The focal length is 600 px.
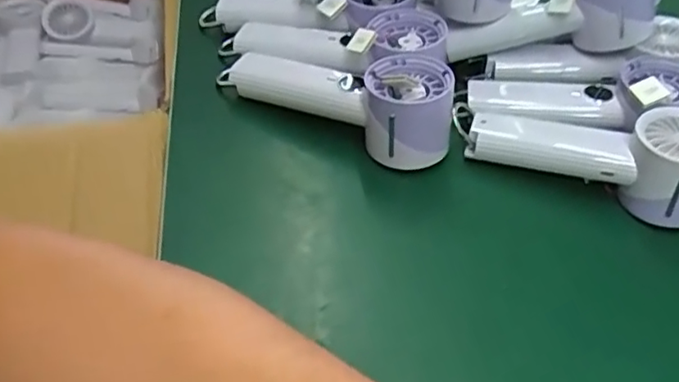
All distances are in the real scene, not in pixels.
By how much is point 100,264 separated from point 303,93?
0.704 ft

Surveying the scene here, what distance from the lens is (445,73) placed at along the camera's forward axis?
42.3 centimetres

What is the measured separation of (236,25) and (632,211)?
354 millimetres

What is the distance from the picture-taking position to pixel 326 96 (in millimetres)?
447

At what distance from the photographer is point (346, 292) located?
37.1cm

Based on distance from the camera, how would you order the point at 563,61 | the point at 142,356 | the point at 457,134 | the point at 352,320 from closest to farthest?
the point at 142,356 < the point at 352,320 < the point at 457,134 < the point at 563,61

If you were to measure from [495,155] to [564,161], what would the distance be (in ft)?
0.162

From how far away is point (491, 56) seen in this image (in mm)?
512

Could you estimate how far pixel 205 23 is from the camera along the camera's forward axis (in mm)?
536

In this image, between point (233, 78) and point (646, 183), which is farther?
point (233, 78)

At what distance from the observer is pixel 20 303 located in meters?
0.285

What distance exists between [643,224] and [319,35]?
0.950ft

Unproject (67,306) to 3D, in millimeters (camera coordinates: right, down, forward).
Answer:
(-126, 54, 283)

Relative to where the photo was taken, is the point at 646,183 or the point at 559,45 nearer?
the point at 646,183

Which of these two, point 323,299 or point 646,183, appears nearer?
point 323,299

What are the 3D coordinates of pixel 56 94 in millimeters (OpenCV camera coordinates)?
(-346, -118, 744)

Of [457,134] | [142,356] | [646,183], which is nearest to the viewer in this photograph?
[142,356]

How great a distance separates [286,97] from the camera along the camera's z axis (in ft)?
1.533

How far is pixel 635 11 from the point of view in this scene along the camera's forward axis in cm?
46.3

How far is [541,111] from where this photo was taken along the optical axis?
1.511ft

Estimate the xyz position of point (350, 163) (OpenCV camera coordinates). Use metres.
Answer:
(0.009, -0.020, 0.448)

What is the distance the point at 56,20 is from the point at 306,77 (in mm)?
501
